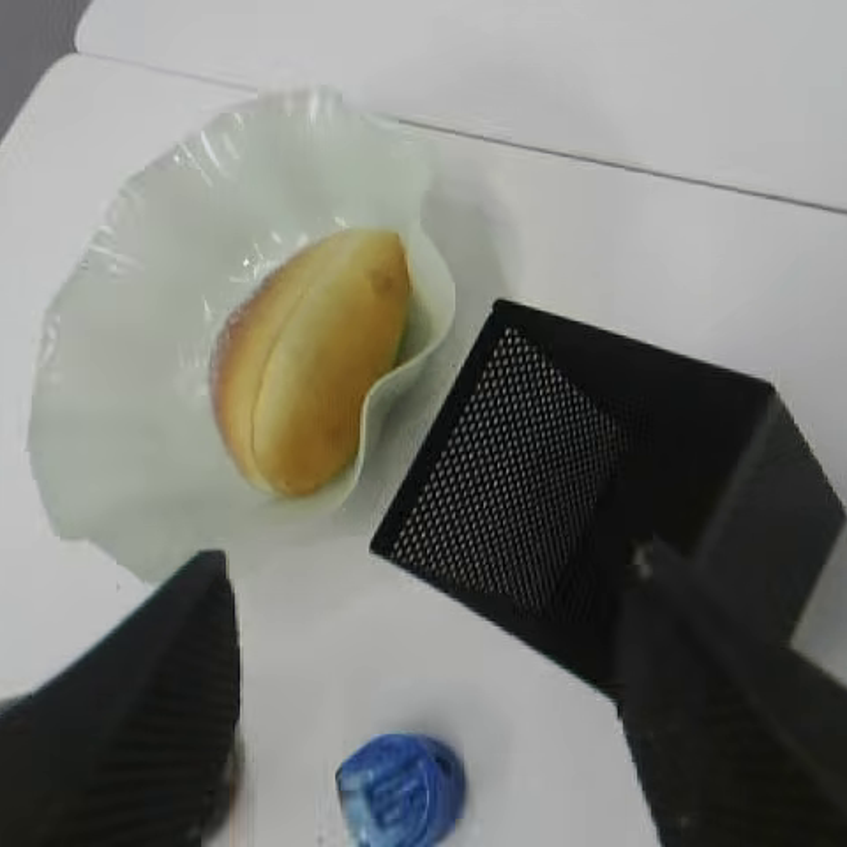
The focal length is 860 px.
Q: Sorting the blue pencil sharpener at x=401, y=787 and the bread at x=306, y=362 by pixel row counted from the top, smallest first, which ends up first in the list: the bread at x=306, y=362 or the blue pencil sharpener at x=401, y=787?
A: the bread
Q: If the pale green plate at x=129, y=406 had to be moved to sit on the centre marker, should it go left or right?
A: right
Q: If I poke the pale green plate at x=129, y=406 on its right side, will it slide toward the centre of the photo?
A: no
